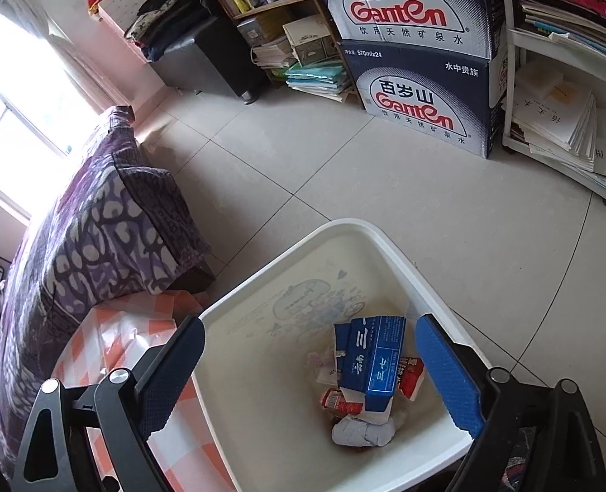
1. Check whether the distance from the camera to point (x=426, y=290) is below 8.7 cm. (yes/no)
no
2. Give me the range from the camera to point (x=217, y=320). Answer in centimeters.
26.7 cm
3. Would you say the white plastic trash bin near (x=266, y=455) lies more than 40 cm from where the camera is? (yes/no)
no
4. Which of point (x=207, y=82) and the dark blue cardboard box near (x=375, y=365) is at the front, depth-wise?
the dark blue cardboard box near (x=375, y=365)
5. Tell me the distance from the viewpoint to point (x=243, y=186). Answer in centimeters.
77.5 cm
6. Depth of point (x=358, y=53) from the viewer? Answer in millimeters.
510 mm
